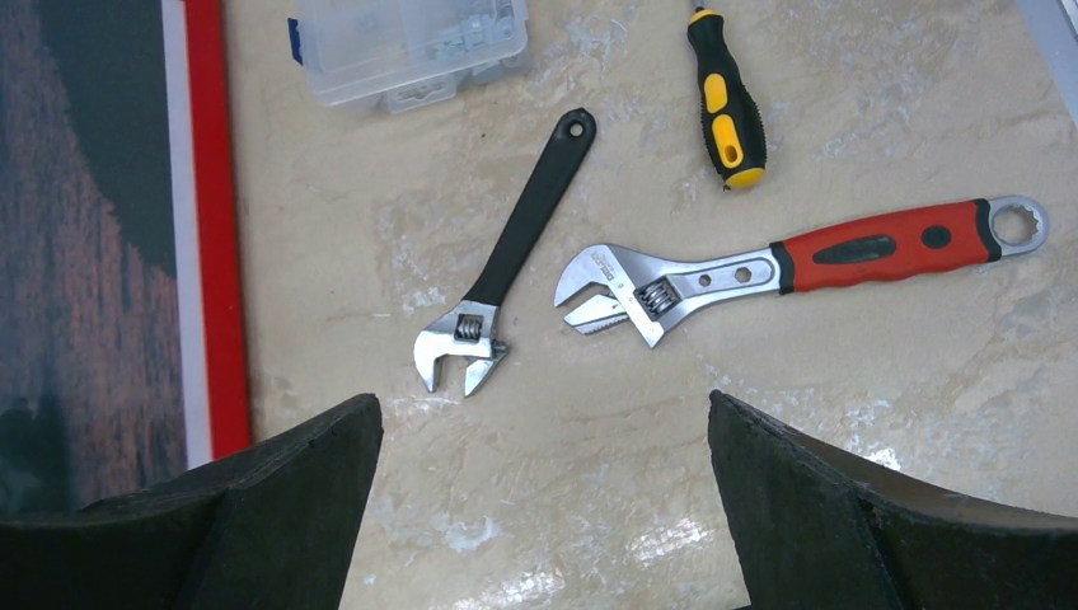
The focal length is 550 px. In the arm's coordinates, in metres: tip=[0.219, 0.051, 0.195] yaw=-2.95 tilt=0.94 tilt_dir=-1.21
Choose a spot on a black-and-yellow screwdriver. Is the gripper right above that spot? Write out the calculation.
Black-and-yellow screwdriver: pixel (735, 139)
Spot straight below the gripper: (613, 388)
Gap right in the picture: about 0.070 m
Gap up in the picture: about 0.131 m
Picture right, in the arm's axes = (cos(yaw), sin(yaw)) = (cos(-2.95), sin(-2.95)) = (-0.982, -0.190)
Picture up, in the arm's axes = (-sin(yaw), cos(yaw)) = (0.190, -0.982)
Move = gap right * picture right + gap up * picture up = 0.070 * (-0.982, -0.190) + 0.131 * (0.190, -0.982) = (-0.044, -0.142) m
Goal = tip + move = (0.219, 0.051) + (-0.044, -0.142) = (0.175, -0.091) m
Length of the move = sqrt((-0.044)^2 + (-0.142)^2) = 0.149 m
Lined up (within 0.02 m)? 0.149 >= 0.02, so no
